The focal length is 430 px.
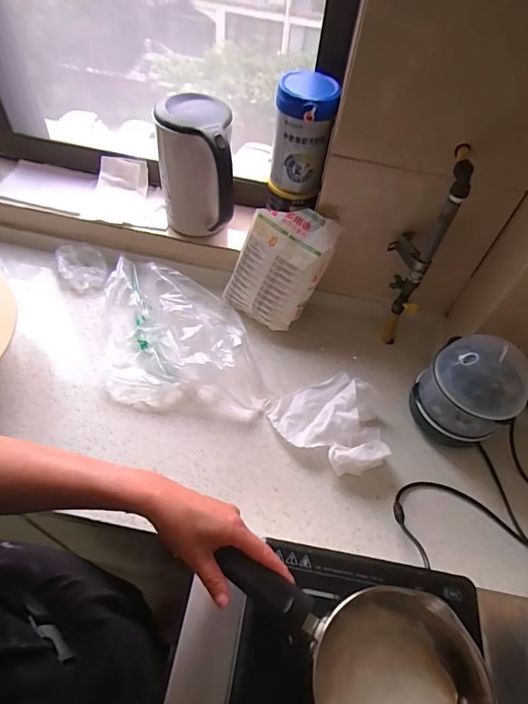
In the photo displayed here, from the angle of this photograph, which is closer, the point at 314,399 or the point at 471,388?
the point at 471,388

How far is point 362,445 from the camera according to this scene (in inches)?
28.01

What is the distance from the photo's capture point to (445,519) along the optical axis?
710mm

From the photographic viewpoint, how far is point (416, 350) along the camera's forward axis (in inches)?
35.16

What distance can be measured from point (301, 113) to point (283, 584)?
0.666m

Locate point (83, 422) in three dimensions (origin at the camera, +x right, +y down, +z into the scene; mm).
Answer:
(-315, 123, 753)

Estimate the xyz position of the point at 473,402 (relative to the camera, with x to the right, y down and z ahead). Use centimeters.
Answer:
(33.8, 8.1, 69.1)

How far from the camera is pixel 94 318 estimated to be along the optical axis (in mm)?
888

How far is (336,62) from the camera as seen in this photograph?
0.855 meters

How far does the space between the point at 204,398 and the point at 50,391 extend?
0.913ft

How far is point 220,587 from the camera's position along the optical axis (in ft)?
1.343

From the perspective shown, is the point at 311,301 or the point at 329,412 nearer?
the point at 329,412

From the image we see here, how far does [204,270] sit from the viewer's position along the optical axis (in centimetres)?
96.0

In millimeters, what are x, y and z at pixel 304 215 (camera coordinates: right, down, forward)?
(73, -248, 787)

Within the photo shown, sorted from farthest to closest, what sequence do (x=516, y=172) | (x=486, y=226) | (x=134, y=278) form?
(x=134, y=278), (x=486, y=226), (x=516, y=172)

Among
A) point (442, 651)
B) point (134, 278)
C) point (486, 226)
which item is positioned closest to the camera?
point (442, 651)

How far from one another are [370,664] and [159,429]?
1.524 feet

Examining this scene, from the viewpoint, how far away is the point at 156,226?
930mm

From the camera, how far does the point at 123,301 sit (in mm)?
878

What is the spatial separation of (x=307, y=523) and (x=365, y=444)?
0.520 ft

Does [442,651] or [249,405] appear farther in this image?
[249,405]

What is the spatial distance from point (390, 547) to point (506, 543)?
199mm
